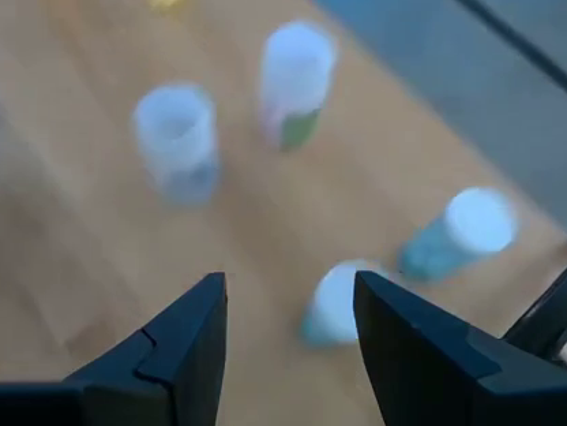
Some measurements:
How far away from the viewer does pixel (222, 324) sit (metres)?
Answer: 0.094 metres.
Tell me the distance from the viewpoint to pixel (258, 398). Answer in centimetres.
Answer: 19.8 centimetres.
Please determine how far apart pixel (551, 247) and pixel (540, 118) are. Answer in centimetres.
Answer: 150.0 centimetres.
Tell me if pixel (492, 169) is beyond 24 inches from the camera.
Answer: No.
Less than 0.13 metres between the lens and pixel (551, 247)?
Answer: No.
